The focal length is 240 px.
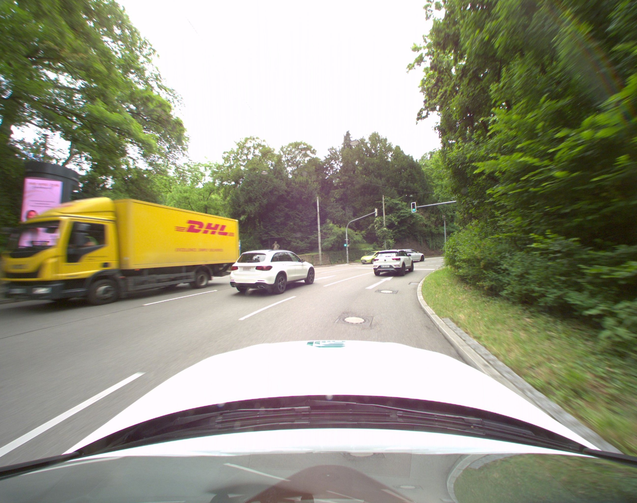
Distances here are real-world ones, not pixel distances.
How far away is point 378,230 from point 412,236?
695 cm

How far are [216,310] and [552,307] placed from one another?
715 centimetres

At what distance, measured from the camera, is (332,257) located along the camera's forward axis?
108 ft

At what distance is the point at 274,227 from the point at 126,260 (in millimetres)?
27638

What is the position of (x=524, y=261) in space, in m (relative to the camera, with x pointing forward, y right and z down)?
(4.59, 3.87, 0.22)

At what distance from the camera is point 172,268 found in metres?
9.83

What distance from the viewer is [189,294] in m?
8.69

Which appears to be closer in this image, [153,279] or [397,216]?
[153,279]

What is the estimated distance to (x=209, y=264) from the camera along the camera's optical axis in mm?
10892

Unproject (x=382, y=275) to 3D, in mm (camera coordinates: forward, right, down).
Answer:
(14635, 3679, 1524)

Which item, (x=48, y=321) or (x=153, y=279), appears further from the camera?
(x=153, y=279)

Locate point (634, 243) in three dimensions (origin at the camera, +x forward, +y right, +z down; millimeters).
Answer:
(2827, 3702, -79)

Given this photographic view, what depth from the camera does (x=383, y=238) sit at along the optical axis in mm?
37202

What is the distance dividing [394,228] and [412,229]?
3.89 metres

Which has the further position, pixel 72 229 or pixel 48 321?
pixel 72 229

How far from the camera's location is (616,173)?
2987mm

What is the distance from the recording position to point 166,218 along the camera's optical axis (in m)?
8.74

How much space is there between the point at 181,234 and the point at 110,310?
3.82 m

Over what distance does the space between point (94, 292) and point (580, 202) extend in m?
11.0

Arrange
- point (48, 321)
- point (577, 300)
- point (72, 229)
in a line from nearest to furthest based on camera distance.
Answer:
point (577, 300) < point (48, 321) < point (72, 229)

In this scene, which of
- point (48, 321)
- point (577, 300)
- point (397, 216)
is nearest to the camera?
point (577, 300)

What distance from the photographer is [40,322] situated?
519 cm

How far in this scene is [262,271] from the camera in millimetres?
7918
